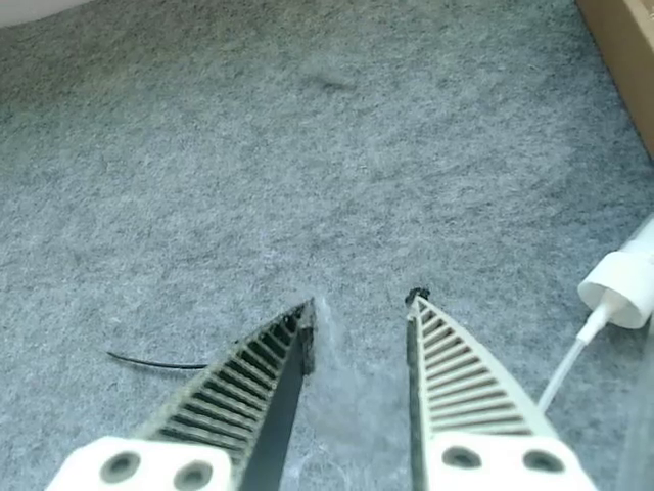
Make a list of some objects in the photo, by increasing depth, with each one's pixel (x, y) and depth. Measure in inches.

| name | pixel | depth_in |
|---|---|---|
| white object | [112, 463] | 3.0 |
| white object | [455, 461] | 3.0 |
| white object | [619, 291] | 6.1 |
| brown cardboard box | [622, 31] | 7.5 |

